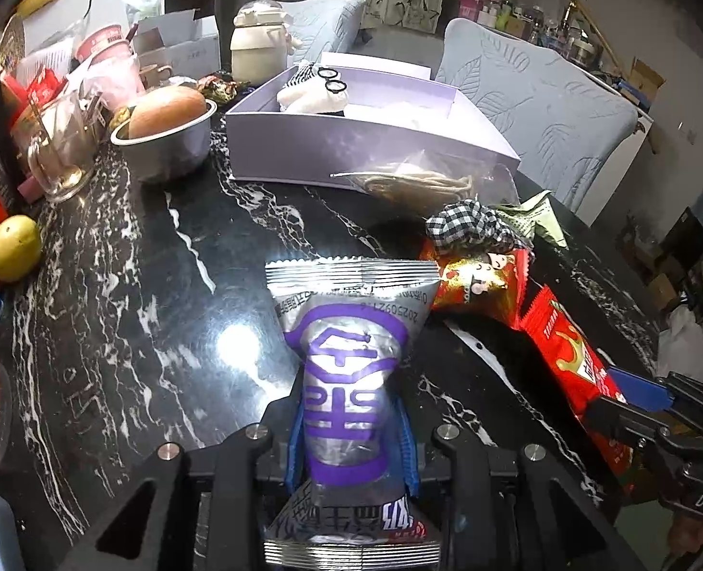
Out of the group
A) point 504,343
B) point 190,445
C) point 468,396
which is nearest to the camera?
point 190,445

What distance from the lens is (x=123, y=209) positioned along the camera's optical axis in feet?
0.611

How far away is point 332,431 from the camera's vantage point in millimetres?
69

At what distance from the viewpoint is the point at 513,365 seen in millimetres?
142

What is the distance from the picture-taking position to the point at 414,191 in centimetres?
15.4

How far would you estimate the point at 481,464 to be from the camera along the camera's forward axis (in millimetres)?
60

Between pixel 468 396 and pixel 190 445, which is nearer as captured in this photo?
pixel 190 445

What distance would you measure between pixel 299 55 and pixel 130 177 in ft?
1.827

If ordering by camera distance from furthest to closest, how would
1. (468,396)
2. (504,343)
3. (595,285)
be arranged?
(595,285), (504,343), (468,396)

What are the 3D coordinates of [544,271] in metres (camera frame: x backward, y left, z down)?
(-0.194, -0.150, -0.012)

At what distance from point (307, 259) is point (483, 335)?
11.1 cm

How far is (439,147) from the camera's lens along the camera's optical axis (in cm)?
18.3

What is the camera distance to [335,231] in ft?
0.619

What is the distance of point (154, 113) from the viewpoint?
0.159 meters

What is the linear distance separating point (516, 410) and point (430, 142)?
0.175 metres

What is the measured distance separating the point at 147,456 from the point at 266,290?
0.106 m

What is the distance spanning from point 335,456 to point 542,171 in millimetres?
596

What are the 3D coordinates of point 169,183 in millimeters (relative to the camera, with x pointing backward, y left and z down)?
(-209, 156, -90)

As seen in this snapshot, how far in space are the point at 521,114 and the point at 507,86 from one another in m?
0.070

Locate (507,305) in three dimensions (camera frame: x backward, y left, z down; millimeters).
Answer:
(-131, -77, 9)

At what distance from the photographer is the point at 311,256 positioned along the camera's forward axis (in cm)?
17.3

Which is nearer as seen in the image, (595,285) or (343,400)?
(343,400)

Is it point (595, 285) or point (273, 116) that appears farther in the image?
point (595, 285)
